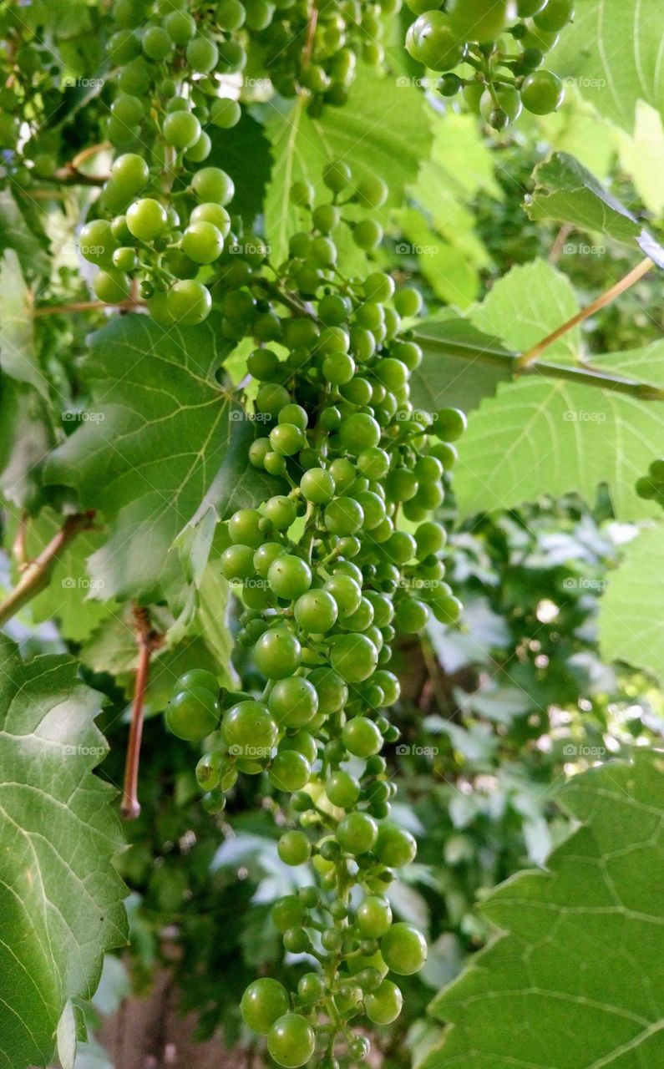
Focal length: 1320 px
The dense grape bunch at pixel column 326, row 619 and the point at column 631, row 602 are 0.211 m apart.
The camera sees the grape stem at pixel column 137, row 712 at a depth of 0.342 m.
The distance from the camera to the green leaf at pixel column 149, row 448 comes out to 0.315 m.
Of the dense grape bunch at pixel column 326, row 619 and the point at column 155, row 438, the one sitting further away is the point at column 155, row 438.
The estimated distance from the point at column 423, row 492 to the green leaf at pixel column 149, row 448 is 0.067 m.
A string stretched from the grape stem at pixel column 137, row 712 to the point at column 155, row 438 would measure 0.075 m.
Measured from the camera, the point at column 423, row 492 is 0.301 m away.
The camera depth at the point at column 631, row 602 is 0.431 m.
